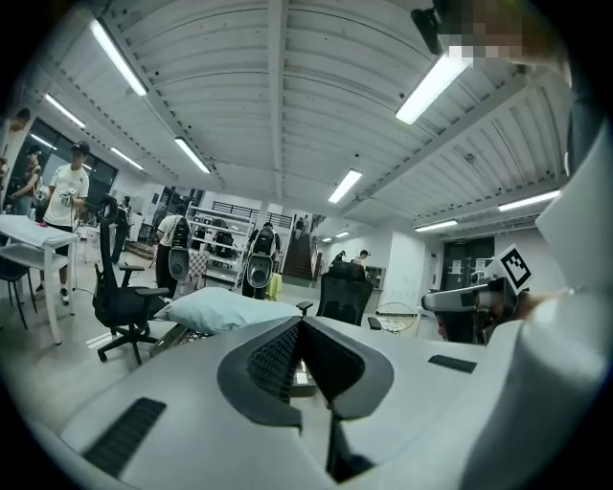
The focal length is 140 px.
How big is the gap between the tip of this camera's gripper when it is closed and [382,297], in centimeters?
432.6

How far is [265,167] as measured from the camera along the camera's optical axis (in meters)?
2.935

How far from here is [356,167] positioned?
2.384 m

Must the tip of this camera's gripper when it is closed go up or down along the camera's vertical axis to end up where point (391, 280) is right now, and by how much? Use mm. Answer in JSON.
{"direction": "down", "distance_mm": 960}

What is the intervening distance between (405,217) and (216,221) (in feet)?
17.907

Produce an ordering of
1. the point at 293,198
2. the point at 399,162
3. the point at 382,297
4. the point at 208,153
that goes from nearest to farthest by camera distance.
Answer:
the point at 399,162 < the point at 208,153 < the point at 382,297 < the point at 293,198

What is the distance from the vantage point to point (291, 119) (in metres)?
1.643

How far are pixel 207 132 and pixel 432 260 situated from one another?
274.87 inches

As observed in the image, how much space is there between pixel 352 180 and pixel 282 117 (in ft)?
4.696

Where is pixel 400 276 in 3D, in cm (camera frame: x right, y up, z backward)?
(283.0, -90.6, -367.6)

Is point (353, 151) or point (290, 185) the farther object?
point (290, 185)

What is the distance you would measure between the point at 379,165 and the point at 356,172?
26.57 inches

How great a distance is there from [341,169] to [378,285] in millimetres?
3257

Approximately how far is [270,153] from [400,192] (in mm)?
2841

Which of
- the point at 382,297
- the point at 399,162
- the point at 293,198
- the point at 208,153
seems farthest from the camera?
the point at 293,198

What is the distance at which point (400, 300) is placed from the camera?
3.638 meters

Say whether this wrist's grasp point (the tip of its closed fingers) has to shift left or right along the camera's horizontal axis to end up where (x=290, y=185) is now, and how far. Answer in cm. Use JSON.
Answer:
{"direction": "left", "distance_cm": 33.8}

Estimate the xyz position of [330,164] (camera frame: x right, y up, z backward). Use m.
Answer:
(0.522, 1.531, -2.489)

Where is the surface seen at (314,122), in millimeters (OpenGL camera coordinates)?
(159, 1707, -1655)

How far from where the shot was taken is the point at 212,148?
2421 millimetres

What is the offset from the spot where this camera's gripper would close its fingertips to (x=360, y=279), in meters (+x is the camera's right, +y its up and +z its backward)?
(0.563, -0.296, -1.250)

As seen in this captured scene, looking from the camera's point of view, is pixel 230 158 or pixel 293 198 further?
pixel 293 198

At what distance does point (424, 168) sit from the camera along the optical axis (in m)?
1.827

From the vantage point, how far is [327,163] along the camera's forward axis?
2482mm

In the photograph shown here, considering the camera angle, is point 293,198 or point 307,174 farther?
point 293,198

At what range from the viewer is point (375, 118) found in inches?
52.72

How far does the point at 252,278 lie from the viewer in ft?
5.895
